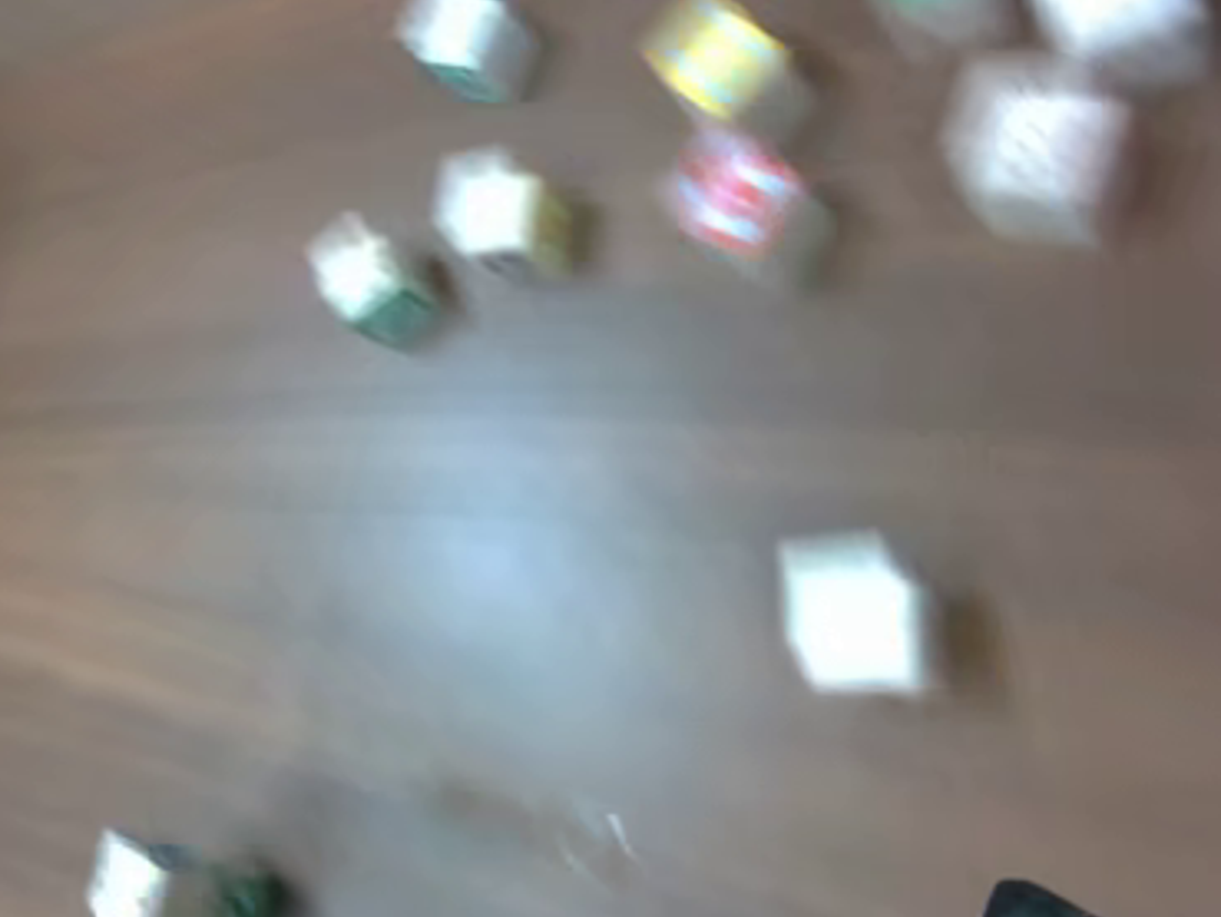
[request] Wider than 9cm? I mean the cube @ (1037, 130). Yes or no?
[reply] no
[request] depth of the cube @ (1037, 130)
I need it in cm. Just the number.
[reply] 29.6
